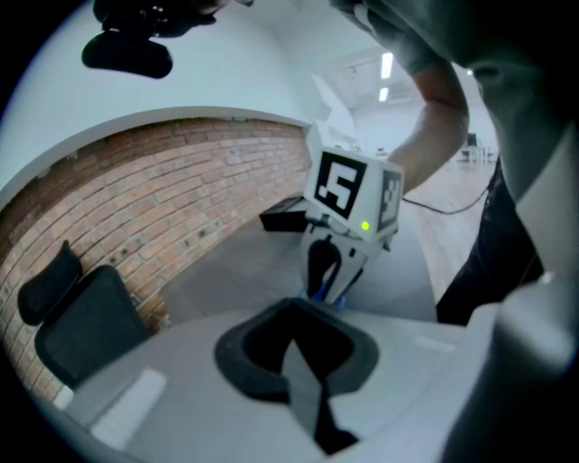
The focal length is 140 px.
far object the spot at <270, 240> vs the spot at <290, 249>: The spot at <270, 240>.
far object the spot at <226, 218> vs the spot at <261, 120>: The spot at <261, 120>.
far object the spot at <264, 136> vs the spot at <174, 193>: The spot at <264, 136>.
camera-to-spot at <204, 305> distance: 27.9cm.
Euclidean the spot at <174, 193>–the spot at <226, 218>: 28.9cm.
